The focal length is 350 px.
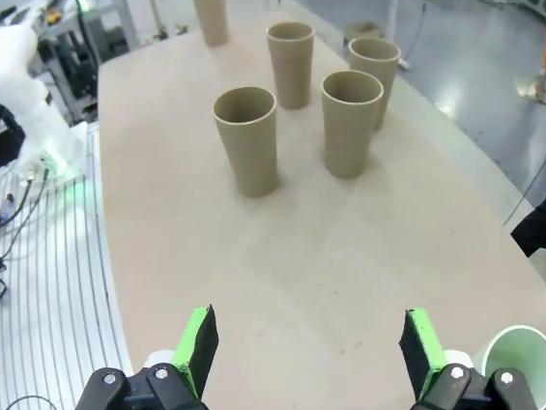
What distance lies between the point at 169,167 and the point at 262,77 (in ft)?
1.045

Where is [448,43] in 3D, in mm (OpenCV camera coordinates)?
(1565, -1473, 2622)

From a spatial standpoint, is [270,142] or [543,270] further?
[543,270]

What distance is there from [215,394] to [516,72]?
3194 millimetres

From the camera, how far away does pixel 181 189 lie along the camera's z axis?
59.3cm

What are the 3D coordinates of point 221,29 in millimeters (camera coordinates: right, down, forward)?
(-143, -481, 867)

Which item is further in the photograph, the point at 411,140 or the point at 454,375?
the point at 411,140

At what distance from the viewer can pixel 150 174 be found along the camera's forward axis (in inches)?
24.50

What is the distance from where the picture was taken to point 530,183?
161.1 centimetres

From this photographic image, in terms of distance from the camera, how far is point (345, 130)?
484mm

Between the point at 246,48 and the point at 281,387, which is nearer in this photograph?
the point at 281,387

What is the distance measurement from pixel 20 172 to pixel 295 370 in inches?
35.28

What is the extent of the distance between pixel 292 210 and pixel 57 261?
1.847ft

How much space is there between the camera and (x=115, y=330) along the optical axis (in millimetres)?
593

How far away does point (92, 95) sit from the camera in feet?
7.821

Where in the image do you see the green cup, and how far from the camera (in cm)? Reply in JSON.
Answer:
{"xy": [522, 361], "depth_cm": 26.7}

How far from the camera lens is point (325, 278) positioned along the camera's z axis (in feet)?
1.545

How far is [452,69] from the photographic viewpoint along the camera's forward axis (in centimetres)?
233.5
